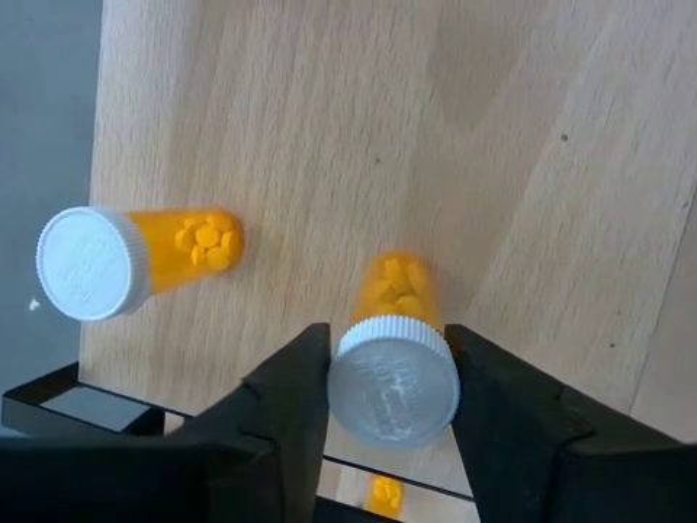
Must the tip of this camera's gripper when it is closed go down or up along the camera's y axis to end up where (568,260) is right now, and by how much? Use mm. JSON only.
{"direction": "up", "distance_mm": 20}

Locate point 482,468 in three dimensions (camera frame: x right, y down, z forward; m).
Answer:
(0.024, 0.036, 0.082)

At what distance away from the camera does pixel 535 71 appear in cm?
12.9

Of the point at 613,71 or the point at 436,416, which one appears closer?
the point at 436,416

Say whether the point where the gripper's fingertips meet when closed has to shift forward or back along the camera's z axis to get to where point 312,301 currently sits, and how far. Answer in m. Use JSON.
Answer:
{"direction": "forward", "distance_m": 0.045}

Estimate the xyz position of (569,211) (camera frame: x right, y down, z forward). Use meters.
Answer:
(0.063, -0.014, 0.132)

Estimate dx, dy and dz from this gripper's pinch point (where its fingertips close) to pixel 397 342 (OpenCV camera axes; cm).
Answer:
(-0.2, -0.5, -2.3)

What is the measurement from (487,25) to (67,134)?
1.26 m

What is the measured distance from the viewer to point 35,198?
3.867 ft

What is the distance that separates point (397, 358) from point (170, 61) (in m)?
0.13

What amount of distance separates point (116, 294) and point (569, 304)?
0.12 metres

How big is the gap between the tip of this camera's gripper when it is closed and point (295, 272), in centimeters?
5.5

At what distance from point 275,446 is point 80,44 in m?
1.31

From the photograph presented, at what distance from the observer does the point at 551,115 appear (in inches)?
5.09

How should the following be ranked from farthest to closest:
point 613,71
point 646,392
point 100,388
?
point 646,392, point 100,388, point 613,71

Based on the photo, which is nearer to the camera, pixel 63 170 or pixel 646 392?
pixel 646 392

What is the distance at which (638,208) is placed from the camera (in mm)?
128

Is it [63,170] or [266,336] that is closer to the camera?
[266,336]

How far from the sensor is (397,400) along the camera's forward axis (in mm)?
89

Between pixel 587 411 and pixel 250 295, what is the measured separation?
0.382 feet

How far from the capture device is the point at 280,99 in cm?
14.6

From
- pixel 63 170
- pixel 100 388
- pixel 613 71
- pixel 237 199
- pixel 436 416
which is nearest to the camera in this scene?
pixel 436 416

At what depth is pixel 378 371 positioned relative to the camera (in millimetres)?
88

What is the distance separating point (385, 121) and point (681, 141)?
0.08 m

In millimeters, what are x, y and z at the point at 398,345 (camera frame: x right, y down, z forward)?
(9, 15, 87)

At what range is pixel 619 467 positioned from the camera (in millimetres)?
48

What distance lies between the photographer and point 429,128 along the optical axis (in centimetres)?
13.7
